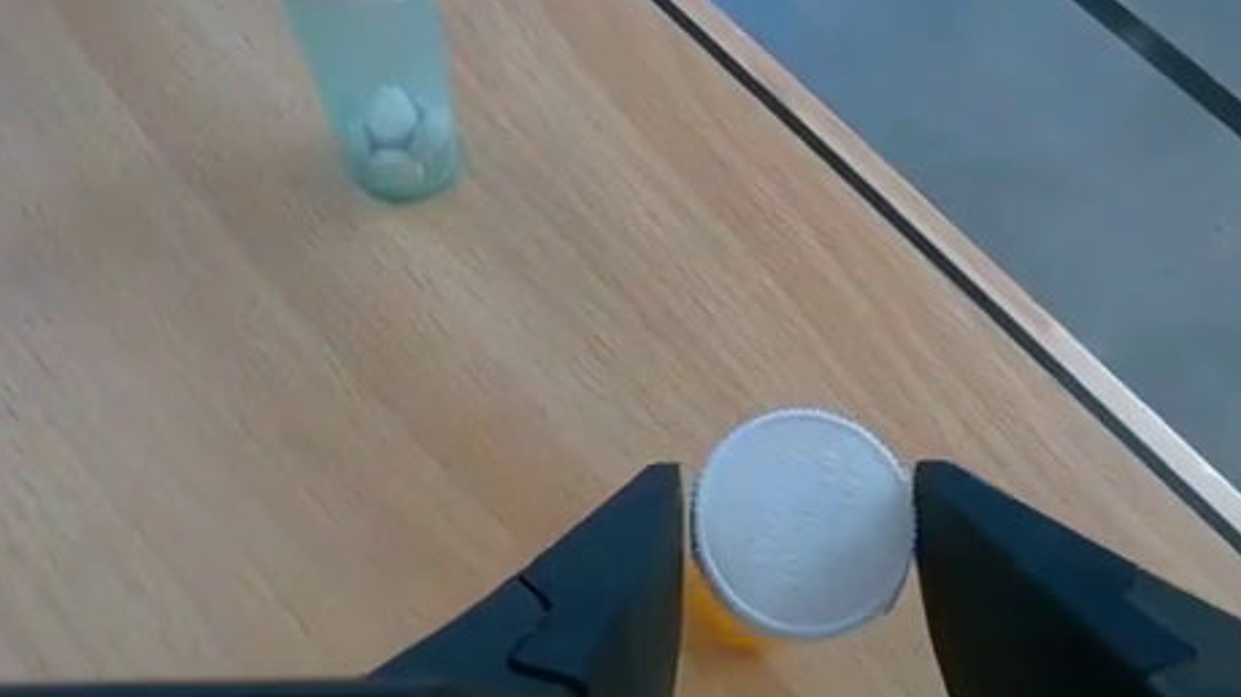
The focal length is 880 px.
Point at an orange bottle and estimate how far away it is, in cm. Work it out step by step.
Position in the image: (798, 530)
Edge pixels: (800, 409), (800, 638)
Apparent span = 638 − 409 = 229 px
Real span ≈ 2.6 cm
Depth = focal length × real span ÷ apparent span = 880 × 2.6 ÷ 229 = 10.0 cm
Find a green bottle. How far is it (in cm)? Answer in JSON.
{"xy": [360, 28], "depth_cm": 14.1}
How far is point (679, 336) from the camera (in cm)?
17.8
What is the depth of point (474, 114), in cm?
19.1
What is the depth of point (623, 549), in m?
0.080
